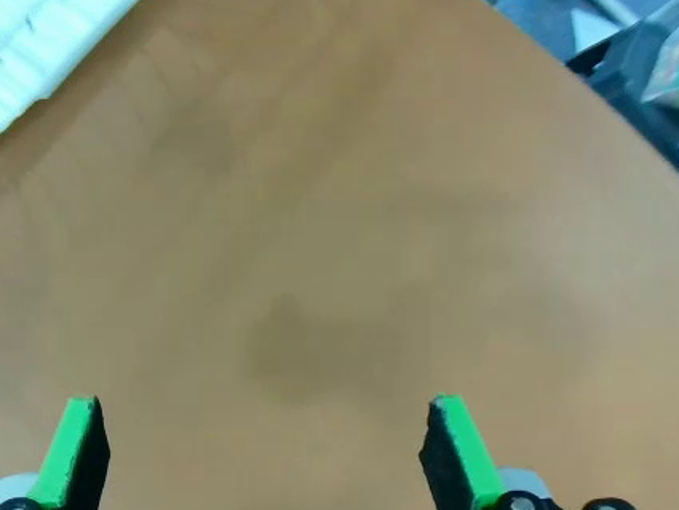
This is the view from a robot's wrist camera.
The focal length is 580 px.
depth of pixel (301, 194) (millimetres): 341
camera range to pixel (448, 224) (millimetres): 360
distance camera to pixel (496, 334) (millimetres): 357
pixel (496, 334) distance from pixel (301, 194) (millimetres): 151
viewer distance to pixel (414, 293) (millimetres): 348
pixel (285, 504) distance from viewpoint (millimetres): 312
